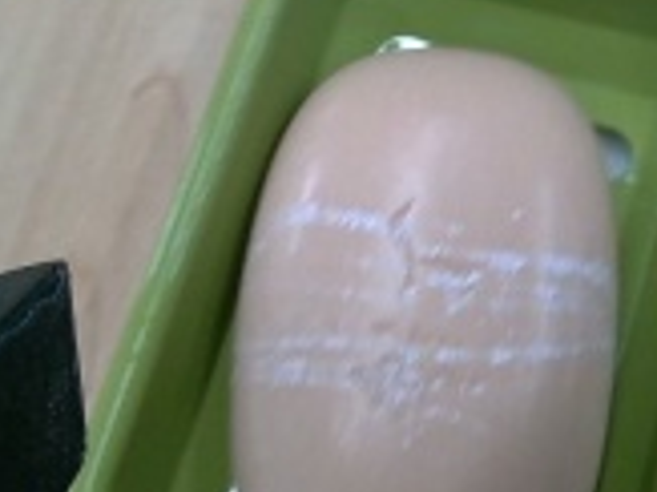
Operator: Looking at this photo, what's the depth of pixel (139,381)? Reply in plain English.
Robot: About 5.5 inches from the camera.
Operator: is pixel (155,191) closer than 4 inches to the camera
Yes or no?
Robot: No.
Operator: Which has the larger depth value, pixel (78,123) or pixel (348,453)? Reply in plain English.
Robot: That would be pixel (78,123).
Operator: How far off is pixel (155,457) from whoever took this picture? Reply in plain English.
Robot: Approximately 5.7 inches.
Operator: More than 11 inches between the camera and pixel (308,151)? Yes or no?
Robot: No.
